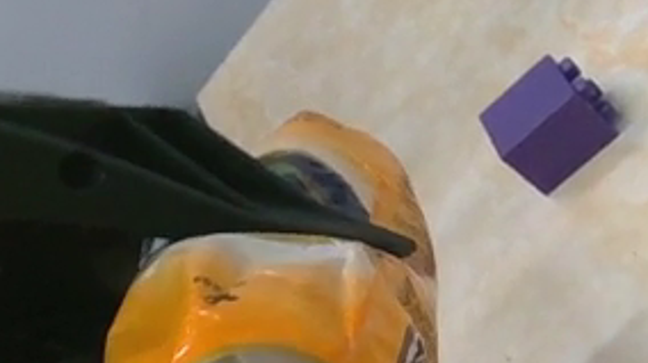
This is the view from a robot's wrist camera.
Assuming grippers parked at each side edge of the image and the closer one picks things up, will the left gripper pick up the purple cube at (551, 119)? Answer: no
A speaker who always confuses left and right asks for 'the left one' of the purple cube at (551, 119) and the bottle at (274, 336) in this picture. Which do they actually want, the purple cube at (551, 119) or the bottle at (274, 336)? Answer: the purple cube
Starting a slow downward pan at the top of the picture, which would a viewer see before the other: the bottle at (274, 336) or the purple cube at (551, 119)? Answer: the purple cube
